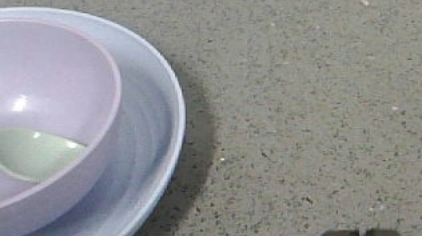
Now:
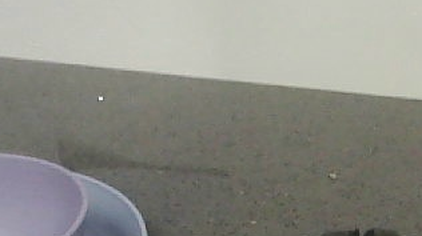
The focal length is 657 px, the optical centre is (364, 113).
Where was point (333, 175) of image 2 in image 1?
[366, 0]
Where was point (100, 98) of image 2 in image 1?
out of view
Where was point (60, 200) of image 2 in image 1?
[94, 67]
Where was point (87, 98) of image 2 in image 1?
out of view
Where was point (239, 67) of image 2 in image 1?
out of view
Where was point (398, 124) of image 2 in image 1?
out of view
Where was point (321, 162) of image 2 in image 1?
out of view
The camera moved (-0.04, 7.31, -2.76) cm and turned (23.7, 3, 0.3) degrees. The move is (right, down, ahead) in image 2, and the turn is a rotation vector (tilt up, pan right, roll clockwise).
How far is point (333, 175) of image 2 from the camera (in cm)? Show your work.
Same point in image 1: (366, 0)
Lens distortion: small
Corrected for the turn = (366, 0) rotated by (-23.7, -3, -0.3) degrees = (331, 276)
Disparity in y = 276 - 175 = 101 px
Pixels from centre = 276 - 113 = 163 px
Depth = (focal length * move down - pixels from centre * move ahead) / disparity = (657 * 7.31 - 163 * (-2.76)) / 101 = (4802.67 - (-449.88)) / 101 = 5252.55 / 101 = 52.0 cm
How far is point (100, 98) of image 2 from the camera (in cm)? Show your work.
Same point in image 1: out of view, so can't triangulate
Estimated depth ≈ 64.9 cm
